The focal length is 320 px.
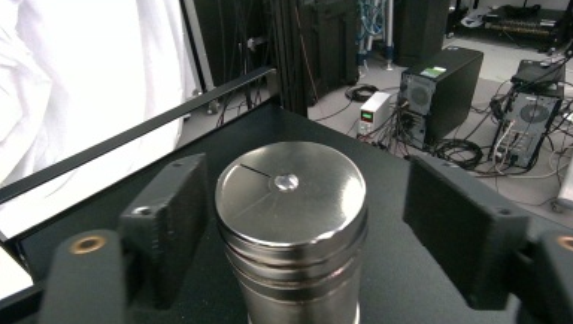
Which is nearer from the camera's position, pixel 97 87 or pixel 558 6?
pixel 97 87

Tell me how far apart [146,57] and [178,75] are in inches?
6.61

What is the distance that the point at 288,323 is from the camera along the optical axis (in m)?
0.07

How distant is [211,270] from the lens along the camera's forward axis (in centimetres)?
16.0

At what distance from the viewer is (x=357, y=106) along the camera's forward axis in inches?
75.47

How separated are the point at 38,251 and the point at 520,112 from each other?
149.2 centimetres

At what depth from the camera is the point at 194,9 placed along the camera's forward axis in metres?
1.64

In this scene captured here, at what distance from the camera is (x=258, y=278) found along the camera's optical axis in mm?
66

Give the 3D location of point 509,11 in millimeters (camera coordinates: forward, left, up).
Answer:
(2358, -1611, 1091)

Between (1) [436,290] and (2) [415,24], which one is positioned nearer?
(1) [436,290]

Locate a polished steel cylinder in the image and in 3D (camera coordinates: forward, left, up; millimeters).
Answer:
[290,226], at (75, -1, -15)

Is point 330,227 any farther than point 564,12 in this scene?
No

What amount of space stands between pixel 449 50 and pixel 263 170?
172.7 centimetres

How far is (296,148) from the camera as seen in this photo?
0.266 ft

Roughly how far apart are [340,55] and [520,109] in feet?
3.28

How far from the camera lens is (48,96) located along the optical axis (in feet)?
4.31

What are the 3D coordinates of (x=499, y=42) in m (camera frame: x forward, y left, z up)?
(2.369, -1.542, 0.868)

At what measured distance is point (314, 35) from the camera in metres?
1.71
